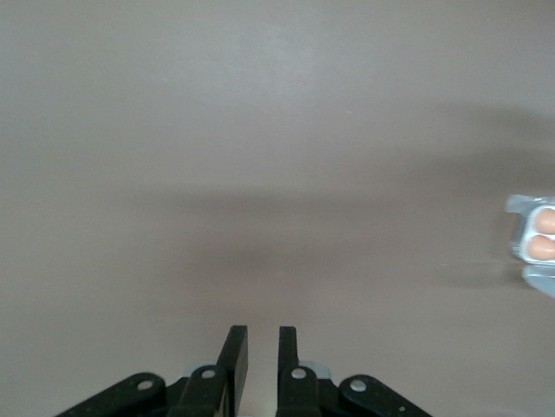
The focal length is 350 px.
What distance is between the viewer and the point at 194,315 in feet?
1.999

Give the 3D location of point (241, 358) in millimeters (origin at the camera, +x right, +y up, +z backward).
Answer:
(-17, -70, -162)

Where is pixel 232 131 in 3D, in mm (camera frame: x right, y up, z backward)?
(-68, 117, -537)

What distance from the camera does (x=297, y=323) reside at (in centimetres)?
61.8

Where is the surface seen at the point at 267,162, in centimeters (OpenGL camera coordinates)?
(-1.6, 7.2, -55.0)

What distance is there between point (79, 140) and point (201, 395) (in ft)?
1.753

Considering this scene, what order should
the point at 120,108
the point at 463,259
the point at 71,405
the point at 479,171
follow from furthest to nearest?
1. the point at 71,405
2. the point at 463,259
3. the point at 479,171
4. the point at 120,108

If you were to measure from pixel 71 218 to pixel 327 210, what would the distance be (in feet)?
1.347

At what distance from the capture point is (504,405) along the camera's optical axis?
2.222 ft

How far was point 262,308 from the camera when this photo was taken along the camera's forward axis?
61.0 centimetres

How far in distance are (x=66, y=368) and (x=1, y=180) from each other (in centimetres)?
34.5

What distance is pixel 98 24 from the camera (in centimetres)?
49.7

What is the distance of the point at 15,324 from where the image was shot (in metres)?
0.604

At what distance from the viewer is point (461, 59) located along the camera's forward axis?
0.520 meters

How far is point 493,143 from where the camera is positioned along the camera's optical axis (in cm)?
55.2

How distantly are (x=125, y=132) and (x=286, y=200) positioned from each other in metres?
0.266

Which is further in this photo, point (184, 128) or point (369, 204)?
point (369, 204)

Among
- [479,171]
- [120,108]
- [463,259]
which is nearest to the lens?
[120,108]

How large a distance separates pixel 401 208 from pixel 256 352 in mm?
360

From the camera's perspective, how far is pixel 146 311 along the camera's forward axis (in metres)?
0.605

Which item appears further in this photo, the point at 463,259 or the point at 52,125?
the point at 463,259

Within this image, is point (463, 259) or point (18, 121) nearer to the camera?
point (18, 121)

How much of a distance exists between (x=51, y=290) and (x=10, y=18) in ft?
1.352
